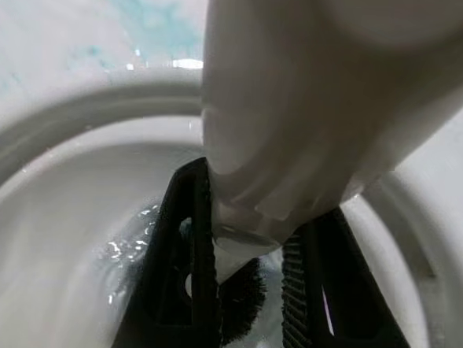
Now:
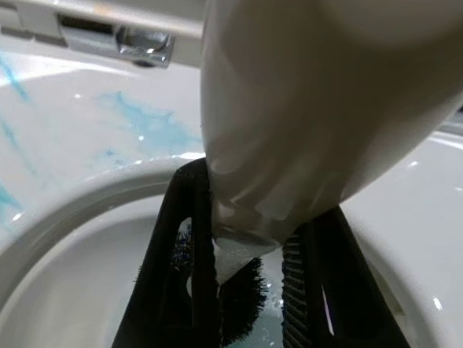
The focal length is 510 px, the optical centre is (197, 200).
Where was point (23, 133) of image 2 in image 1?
out of view
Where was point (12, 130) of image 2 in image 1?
out of view
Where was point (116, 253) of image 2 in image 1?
[100, 183]
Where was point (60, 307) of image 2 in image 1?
[27, 242]
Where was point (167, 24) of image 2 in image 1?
out of view
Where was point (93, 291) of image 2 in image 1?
[68, 226]
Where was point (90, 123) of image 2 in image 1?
[70, 10]
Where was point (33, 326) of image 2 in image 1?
out of view
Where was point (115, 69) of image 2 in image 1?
out of view
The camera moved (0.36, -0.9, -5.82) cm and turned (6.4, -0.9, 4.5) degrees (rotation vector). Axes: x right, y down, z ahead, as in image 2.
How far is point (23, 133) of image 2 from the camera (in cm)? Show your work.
Same point in image 1: out of view, so can't triangulate
Depth ≈ 28.1 cm
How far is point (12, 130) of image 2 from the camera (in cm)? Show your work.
Same point in image 1: out of view, so can't triangulate
Depth ≈ 28.1 cm
